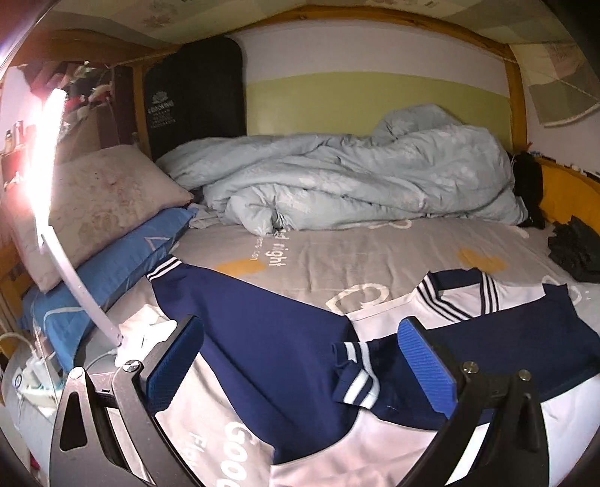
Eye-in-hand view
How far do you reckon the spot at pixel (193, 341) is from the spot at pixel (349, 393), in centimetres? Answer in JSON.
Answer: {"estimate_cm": 18.8}
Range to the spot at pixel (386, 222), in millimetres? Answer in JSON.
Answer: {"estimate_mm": 649}
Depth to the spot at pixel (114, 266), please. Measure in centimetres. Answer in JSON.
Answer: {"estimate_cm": 44.9}
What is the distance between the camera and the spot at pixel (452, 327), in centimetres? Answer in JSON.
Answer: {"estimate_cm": 28.2}
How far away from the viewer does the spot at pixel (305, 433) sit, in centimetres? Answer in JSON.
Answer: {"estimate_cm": 19.0}
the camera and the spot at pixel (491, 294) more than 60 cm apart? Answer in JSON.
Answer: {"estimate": false}
